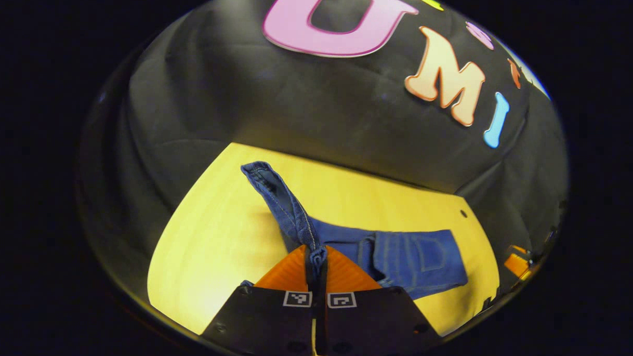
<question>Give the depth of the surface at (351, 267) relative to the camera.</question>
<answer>9.7 centimetres</answer>
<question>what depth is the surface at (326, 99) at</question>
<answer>35.2 centimetres</answer>
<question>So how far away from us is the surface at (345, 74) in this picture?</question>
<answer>29.7 centimetres</answer>
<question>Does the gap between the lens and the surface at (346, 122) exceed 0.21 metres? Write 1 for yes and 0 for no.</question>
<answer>1</answer>
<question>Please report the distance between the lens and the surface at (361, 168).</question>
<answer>51.8 centimetres</answer>
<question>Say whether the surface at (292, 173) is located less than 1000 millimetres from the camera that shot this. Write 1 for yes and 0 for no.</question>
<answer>1</answer>
